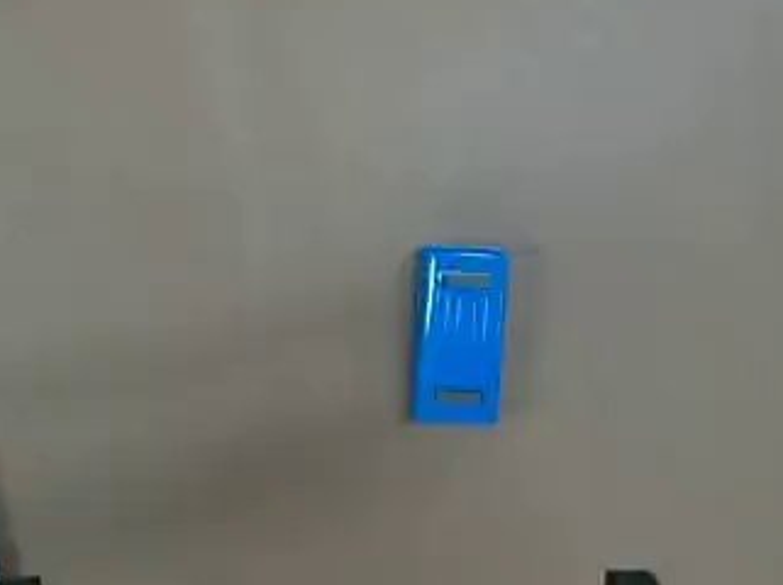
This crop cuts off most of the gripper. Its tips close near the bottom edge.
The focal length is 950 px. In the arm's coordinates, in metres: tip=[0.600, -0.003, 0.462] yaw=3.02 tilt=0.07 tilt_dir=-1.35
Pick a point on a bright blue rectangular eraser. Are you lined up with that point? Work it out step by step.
Bright blue rectangular eraser: pixel (462, 281)
Where the gripper would land: (392, 299)
Gap right in the image ≈ 0.043 m
Gap up in the image ≈ 0.014 m
Image right, in the arm's axes = (cos(yaw), sin(yaw)) = (cos(3.02), sin(3.02)) = (-0.993, 0.121)
Image up, in the arm's axes = (-sin(yaw), cos(yaw)) = (-0.121, -0.993)
Move = gap right × image right + gap up × image up = 0.043 × (-0.993, 0.121) + 0.014 × (-0.121, -0.993) = (-0.044, -0.009) m
Goal = tip + move = (0.600, -0.003) + (-0.044, -0.009) = (0.556, -0.012) m
Length of the move = √((-0.044)² + (-0.009)²) = 0.045 m
Lined up (within 0.02 m)? 0.045 ≥ 0.02, so no
